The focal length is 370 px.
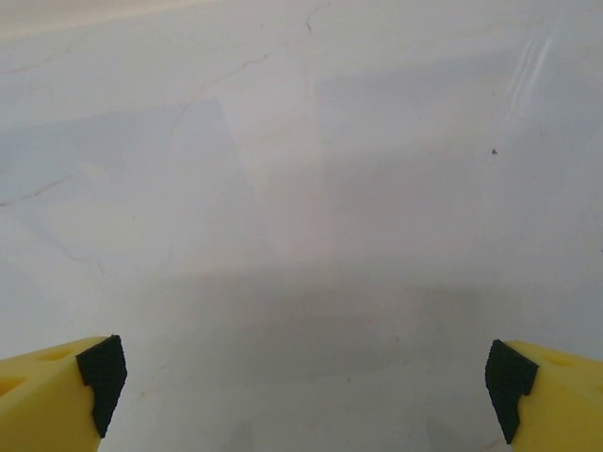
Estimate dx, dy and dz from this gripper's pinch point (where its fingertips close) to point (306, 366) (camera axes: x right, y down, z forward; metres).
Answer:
(0.001, 0.022, 0.051)

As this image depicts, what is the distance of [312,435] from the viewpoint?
0.13 meters

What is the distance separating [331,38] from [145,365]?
0.853ft

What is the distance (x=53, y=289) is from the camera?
18.2cm

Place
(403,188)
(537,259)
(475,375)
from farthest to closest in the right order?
1. (403,188)
2. (537,259)
3. (475,375)

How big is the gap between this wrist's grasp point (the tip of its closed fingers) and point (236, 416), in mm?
63

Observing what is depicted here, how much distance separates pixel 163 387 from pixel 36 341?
0.07 m

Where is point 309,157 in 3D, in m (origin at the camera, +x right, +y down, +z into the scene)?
(0.006, -0.039, 0.212)

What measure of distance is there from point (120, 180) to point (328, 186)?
126 mm

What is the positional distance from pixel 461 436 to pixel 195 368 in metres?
0.10

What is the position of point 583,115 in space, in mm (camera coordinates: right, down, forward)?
(159, -62, 205)

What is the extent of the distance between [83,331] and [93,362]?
10.0 centimetres

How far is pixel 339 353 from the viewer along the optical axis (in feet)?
0.48

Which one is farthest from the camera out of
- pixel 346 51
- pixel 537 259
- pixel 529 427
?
pixel 346 51

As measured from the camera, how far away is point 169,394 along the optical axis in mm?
146

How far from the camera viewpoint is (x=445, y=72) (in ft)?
0.80

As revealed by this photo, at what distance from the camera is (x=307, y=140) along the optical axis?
221 millimetres

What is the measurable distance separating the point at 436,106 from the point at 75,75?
0.28m

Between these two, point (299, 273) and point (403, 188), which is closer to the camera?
point (299, 273)

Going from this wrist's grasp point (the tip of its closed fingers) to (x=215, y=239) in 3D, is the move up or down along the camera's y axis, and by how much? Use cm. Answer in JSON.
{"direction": "up", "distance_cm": 2.7}

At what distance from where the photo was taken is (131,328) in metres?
0.16

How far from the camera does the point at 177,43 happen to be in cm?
31.3

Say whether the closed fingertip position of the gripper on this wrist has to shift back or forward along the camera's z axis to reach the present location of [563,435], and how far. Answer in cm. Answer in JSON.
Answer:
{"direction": "back", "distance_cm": 2.6}

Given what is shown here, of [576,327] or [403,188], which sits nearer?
[576,327]

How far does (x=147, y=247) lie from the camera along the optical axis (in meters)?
0.19

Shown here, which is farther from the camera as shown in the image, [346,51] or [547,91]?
[346,51]

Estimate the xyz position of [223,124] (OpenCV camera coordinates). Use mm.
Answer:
(-49, -66, 240)
